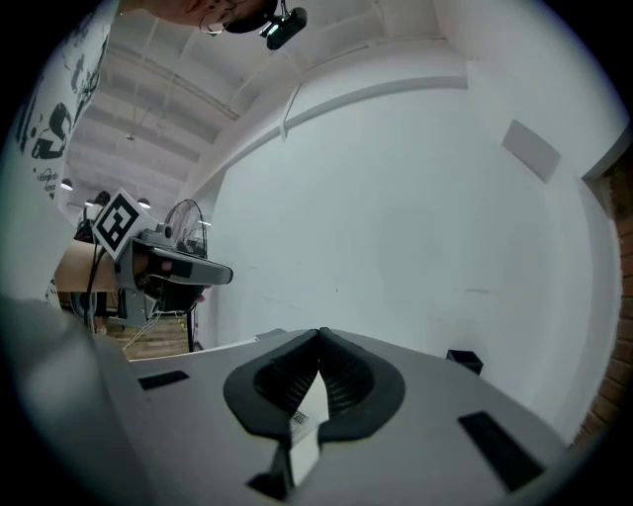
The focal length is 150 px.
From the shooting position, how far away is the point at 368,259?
1.880 ft

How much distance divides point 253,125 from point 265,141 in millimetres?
645

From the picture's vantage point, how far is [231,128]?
2.18 metres

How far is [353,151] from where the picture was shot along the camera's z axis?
0.71 metres

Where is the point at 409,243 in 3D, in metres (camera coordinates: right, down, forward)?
(0.340, -0.030, 0.498)

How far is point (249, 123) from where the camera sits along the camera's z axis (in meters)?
1.66

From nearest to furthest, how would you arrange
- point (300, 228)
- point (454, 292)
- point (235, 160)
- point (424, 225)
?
point (454, 292)
point (424, 225)
point (300, 228)
point (235, 160)

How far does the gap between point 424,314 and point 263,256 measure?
34.89 inches

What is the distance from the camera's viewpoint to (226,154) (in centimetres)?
184.6

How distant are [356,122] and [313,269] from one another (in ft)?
3.03

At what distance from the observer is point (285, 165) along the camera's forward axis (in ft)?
3.28

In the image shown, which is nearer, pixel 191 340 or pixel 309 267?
pixel 309 267

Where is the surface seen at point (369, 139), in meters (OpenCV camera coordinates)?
(0.279, -0.602, 0.668)

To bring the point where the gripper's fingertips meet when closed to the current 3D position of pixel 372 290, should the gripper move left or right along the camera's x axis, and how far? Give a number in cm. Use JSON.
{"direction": "right", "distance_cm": 21.6}

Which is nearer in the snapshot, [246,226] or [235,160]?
[246,226]

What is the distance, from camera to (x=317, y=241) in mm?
719

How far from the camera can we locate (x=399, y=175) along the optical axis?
0.56m

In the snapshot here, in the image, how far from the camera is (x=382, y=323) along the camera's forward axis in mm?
496

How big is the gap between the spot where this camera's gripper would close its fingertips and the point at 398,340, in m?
0.53

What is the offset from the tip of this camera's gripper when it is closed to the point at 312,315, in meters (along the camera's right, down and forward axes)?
(-0.018, 0.243, 0.552)

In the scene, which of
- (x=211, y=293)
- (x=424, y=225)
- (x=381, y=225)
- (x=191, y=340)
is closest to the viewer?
(x=424, y=225)

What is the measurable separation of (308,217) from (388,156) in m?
0.50

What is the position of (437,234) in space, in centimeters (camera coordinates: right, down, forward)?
(43.0, -6.1, 44.9)

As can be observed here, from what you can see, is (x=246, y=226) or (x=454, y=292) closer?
(x=454, y=292)

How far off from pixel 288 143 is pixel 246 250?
923 millimetres

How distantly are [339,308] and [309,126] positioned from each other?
50.90 inches

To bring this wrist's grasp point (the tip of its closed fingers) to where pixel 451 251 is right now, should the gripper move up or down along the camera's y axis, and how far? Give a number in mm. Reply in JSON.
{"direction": "up", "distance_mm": 54}
